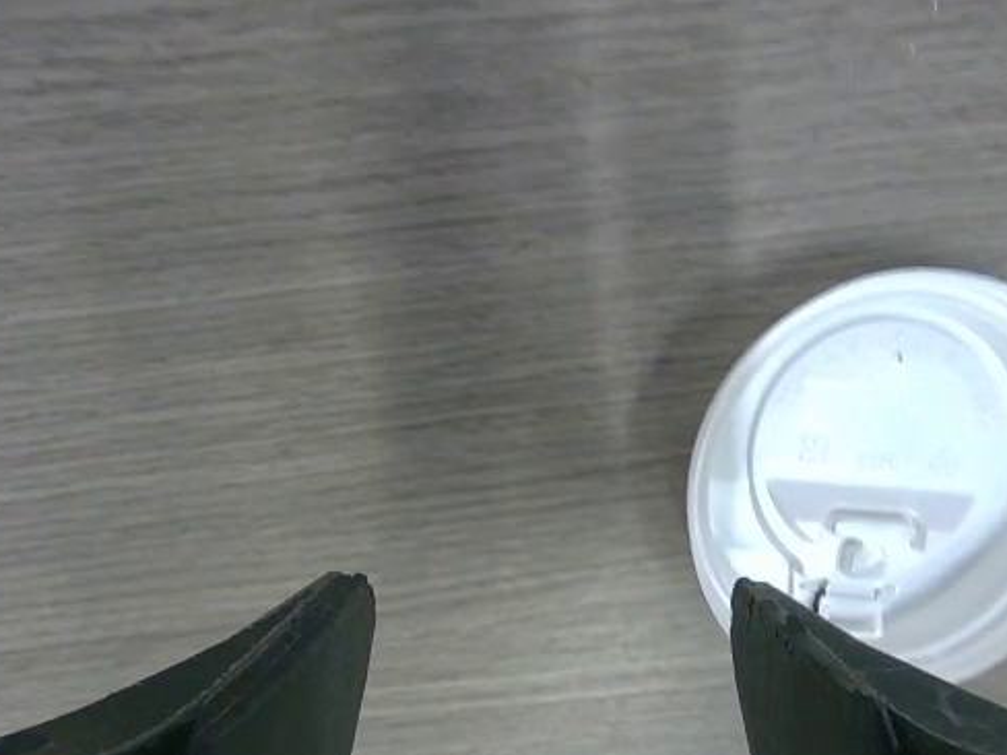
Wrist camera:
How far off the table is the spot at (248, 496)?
Approx. 0.0 cm
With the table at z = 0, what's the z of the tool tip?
Approx. 3.6 cm
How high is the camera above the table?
Approx. 17.1 cm
